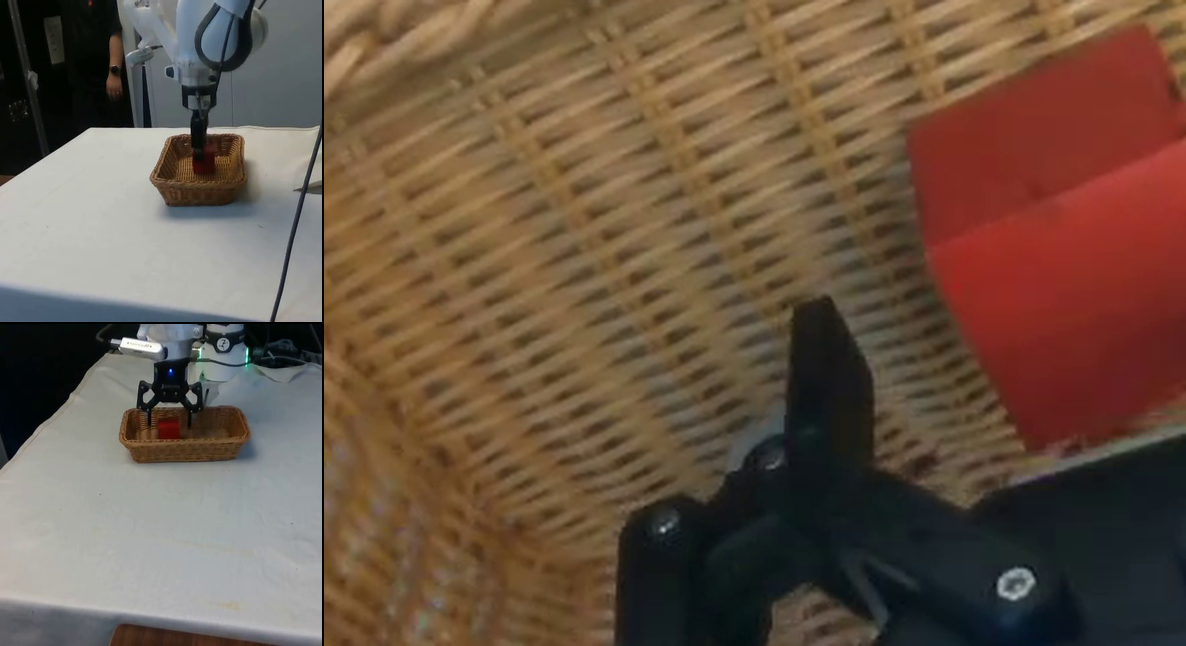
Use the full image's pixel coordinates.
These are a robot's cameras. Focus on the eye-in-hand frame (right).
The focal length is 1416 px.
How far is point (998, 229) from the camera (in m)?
0.227
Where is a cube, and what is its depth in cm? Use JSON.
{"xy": [1089, 231], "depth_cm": 22.7}
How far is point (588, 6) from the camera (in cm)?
26.1
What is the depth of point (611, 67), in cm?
26.7
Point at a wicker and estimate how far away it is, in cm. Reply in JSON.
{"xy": [511, 274], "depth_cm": 29.1}
